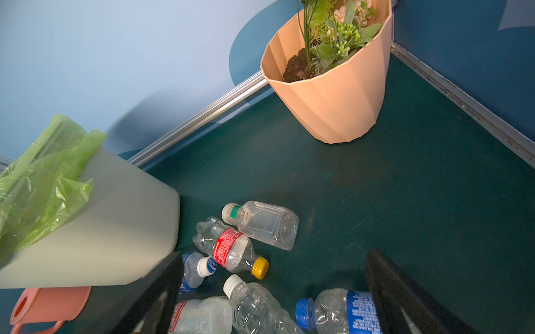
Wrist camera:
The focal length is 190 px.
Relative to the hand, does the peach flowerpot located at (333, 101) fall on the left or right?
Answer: Right.
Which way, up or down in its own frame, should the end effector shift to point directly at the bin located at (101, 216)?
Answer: Down.
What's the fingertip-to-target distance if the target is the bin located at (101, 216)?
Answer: 387 mm.
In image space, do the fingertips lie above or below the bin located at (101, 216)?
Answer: Below.
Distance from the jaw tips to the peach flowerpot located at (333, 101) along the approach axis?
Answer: 208 mm.
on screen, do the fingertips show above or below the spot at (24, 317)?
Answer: Above.
